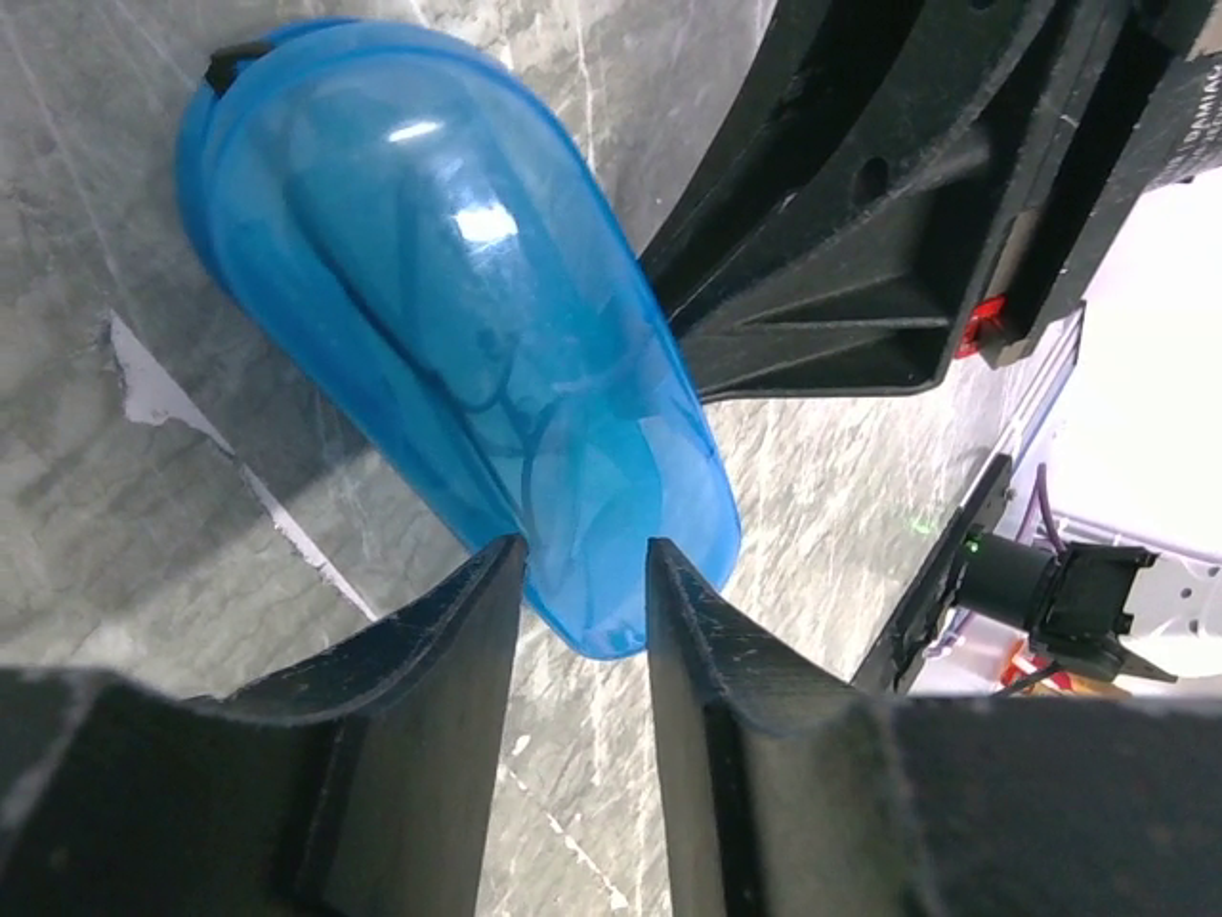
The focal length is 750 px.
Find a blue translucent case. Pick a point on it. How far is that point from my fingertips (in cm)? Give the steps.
Where the fingertips would meet: at (578, 552), depth ≈ 14.9 cm
Blue translucent case: at (388, 201), depth ≈ 11.1 cm
Forward = object depth − fingertip depth = 11.1 − 14.9 = -3.8 cm
Right of the fingertips ≈ -2.7 cm
Down from the fingertips ≈ -5.7 cm
Distance = √(forward² + right² + down²) = √((-3.8)² + (-2.7)² + (-5.7)²) = 7.4 cm
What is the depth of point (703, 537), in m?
0.162
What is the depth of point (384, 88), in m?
0.111
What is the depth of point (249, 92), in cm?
10.7
